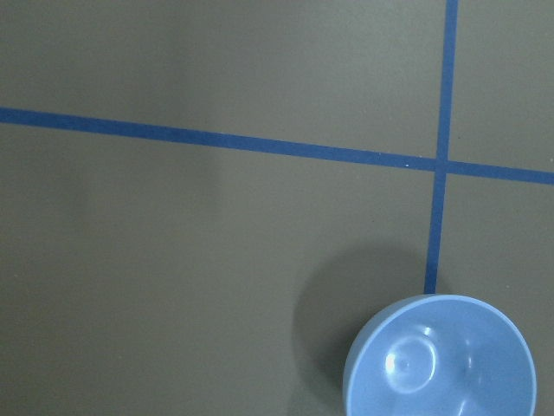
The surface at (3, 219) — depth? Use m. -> Approx. 0.267 meters
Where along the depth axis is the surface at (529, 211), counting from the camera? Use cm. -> Approx. 33.0 centimeters
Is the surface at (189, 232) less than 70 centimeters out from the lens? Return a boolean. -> True
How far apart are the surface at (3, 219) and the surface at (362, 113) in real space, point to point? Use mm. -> Approx. 262 millimeters
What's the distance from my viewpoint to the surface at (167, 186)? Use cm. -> Approx. 28.4 centimeters
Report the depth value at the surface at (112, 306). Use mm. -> Approx. 281 millimeters
